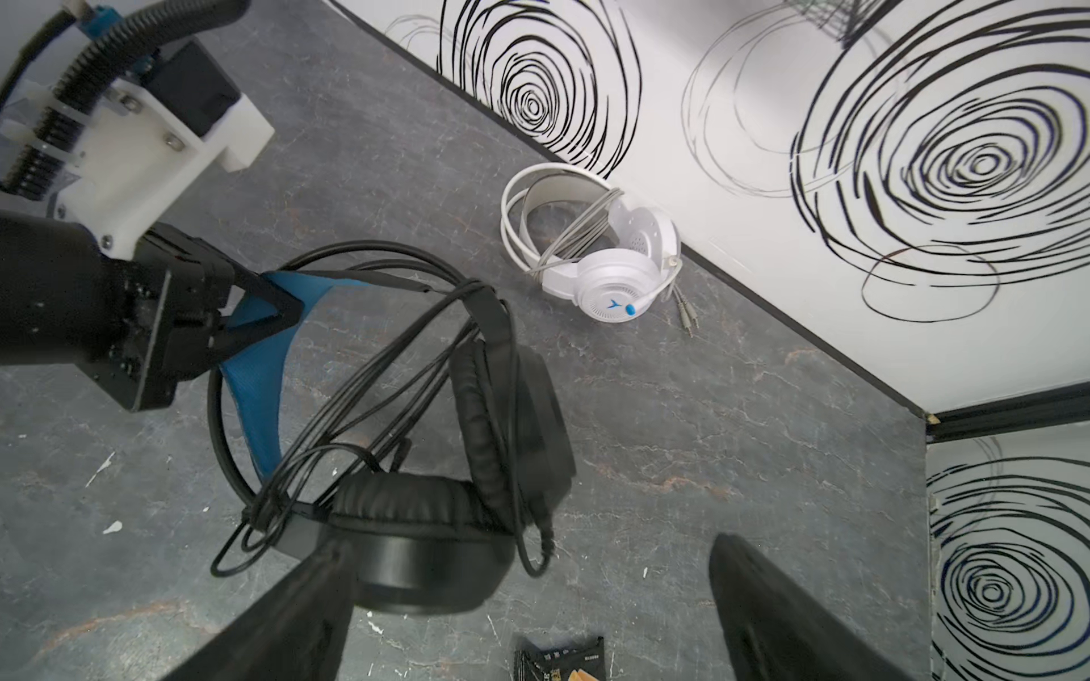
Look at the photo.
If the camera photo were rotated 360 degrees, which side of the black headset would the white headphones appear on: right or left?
right

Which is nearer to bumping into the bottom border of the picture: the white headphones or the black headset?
the black headset

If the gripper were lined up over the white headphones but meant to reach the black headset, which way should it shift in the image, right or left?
left

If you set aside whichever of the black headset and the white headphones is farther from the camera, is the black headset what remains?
yes

